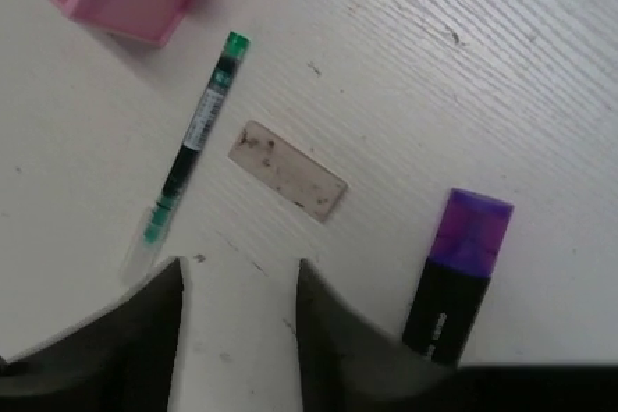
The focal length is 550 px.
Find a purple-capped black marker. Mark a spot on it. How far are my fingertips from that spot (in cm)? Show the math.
Where the fingertips would meet: pixel (240, 269), depth: about 14.9 cm
Purple-capped black marker: pixel (460, 266), depth: about 22.8 cm
Ahead = object depth - fingertip depth = 22.8 - 14.9 = 7.9 cm
Right of the fingertips: about 8.9 cm
Down from the fingertips: about 0.8 cm
Straight-line distance = sqrt(ahead^2 + right^2 + down^2) = sqrt(7.9^2 + 8.9^2 + 0.8^2) = 11.9 cm
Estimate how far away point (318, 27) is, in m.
0.248
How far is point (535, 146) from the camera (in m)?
0.227
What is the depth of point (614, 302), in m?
0.224
